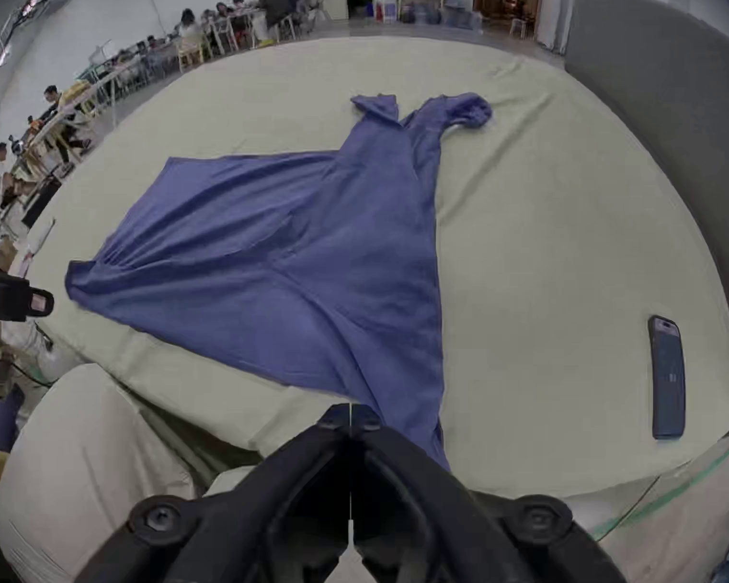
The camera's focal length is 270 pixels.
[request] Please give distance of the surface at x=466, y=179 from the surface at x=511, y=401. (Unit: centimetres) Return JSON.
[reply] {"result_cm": 26.8}
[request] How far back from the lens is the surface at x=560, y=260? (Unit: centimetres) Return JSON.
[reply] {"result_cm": 26.1}
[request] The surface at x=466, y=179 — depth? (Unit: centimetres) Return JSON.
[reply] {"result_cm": 32.1}
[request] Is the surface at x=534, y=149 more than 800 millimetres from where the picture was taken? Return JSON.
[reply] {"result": false}
